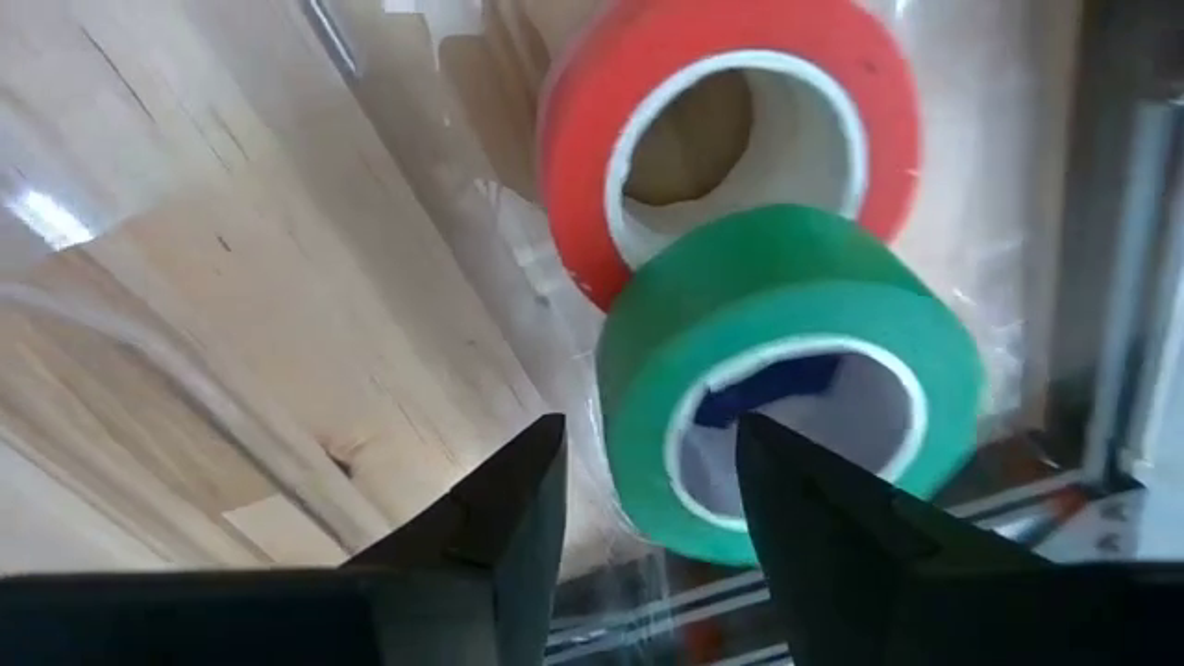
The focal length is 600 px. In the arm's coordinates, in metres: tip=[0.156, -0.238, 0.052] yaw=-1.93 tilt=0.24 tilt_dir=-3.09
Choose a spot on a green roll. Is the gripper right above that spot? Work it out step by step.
Green roll: pixel (787, 378)
Going straight down, the gripper lands at: (659, 435)
Offset right in the picture ≈ 0.023 m
Offset up in the picture ≈ 0.010 m
Picture right, in the arm's axes = (cos(yaw), sin(yaw)) = (cos(-1.93), sin(-1.93)) = (-0.352, -0.936)
Picture up, in the arm's axes = (-sin(yaw), cos(yaw)) = (0.936, -0.352)
Move = offset right * picture right + offset up * picture up = 0.023 * (-0.352, -0.936) + 0.010 * (0.936, -0.352) = (0.001, -0.025) m
Goal = tip + move = (0.156, -0.238) + (0.001, -0.025) = (0.157, -0.263) m
Length of the move = sqrt(0.001^2 + (-0.025)^2) = 0.025 m
Lined up (within 0.02 m)? 0.025 >= 0.02, so no
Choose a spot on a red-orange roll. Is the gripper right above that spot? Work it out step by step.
Red-orange roll: pixel (742, 111)
Going straight down, the gripper lands at: (659, 435)
Offset right in the picture ≈ 0.026 m
Offset up in the picture ≈ 0.044 m
Picture right, in the arm's axes = (cos(yaw), sin(yaw)) = (cos(-1.93), sin(-1.93)) = (-0.352, -0.936)
Picture up, in the arm's axes = (-sin(yaw), cos(yaw)) = (0.936, -0.352)
Move = offset right * picture right + offset up * picture up = 0.026 * (-0.352, -0.936) + 0.044 * (0.936, -0.352) = (0.032, -0.040) m
Goal = tip + move = (0.156, -0.238) + (0.032, -0.040) = (0.188, -0.278) m
Length of the move = sqrt(0.032^2 + (-0.040)^2) = 0.051 m
Lined up (within 0.02 m)? 0.051 >= 0.02, so no
